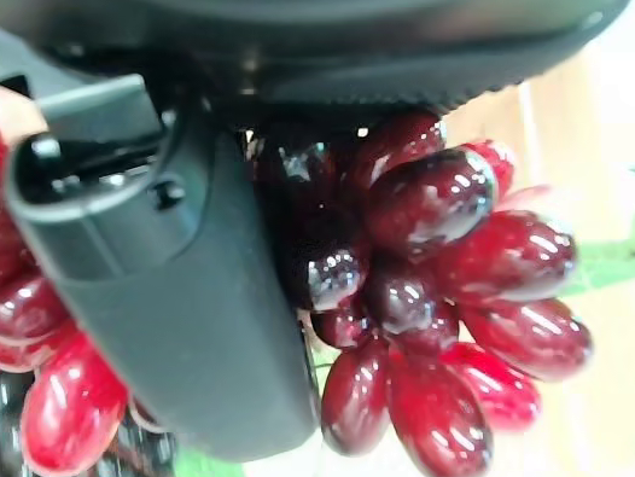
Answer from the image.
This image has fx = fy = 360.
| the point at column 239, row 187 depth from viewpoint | 0.06 metres |
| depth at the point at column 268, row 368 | 0.07 metres |
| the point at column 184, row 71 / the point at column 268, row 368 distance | 0.05 metres |
